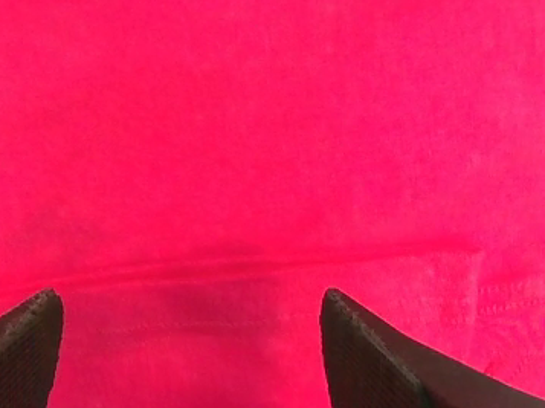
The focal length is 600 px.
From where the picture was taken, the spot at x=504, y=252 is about 20.4 cm away.
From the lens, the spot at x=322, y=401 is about 20.6 cm away.
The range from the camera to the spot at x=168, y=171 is 18.4 cm.
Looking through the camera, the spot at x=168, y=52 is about 17.7 cm away.
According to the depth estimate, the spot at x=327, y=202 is 19.3 cm from the camera.
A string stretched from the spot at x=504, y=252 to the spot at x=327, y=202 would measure 6.1 cm.
